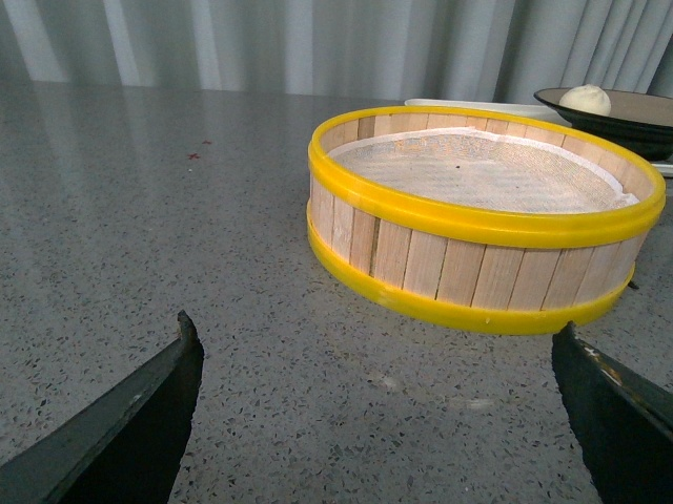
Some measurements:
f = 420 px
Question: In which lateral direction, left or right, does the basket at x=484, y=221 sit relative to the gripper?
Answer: right

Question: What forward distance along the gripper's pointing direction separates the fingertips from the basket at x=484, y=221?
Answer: 9.1 centimetres

